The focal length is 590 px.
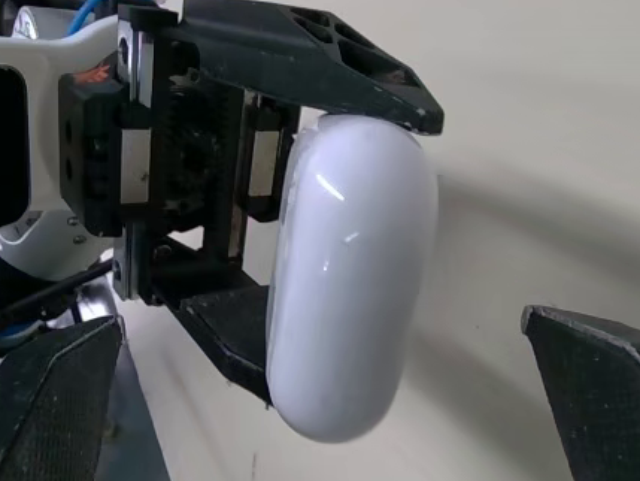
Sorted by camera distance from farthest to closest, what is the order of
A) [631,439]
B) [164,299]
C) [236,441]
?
[236,441], [164,299], [631,439]

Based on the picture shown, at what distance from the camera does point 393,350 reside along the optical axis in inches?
3.48

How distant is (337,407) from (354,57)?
0.060m

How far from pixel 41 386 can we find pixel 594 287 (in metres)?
0.166

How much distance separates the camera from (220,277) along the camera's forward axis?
16.7 cm

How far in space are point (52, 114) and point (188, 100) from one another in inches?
1.55

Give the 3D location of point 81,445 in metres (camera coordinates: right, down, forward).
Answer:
(-0.033, 0.029, 0.078)

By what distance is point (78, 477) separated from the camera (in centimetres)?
7.6

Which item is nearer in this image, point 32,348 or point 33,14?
point 32,348

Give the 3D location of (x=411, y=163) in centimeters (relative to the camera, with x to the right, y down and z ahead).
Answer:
(1.3, -1.1, 8.5)

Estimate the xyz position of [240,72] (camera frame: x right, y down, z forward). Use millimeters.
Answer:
(-15, -32, 114)

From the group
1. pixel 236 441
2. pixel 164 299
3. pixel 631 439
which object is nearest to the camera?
pixel 631 439

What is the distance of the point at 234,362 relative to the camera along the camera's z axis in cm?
11.8

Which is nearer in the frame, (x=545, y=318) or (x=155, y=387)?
(x=545, y=318)

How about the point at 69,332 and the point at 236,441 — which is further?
the point at 236,441

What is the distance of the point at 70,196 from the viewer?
152 mm

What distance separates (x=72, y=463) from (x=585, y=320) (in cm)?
7.9

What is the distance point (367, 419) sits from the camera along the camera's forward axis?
3.57 inches

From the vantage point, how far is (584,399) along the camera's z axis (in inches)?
3.35

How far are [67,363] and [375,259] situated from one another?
4.4cm

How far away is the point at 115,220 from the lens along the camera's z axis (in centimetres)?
14.8

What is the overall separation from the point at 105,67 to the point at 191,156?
0.032 meters

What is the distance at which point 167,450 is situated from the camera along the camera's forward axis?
27.0cm
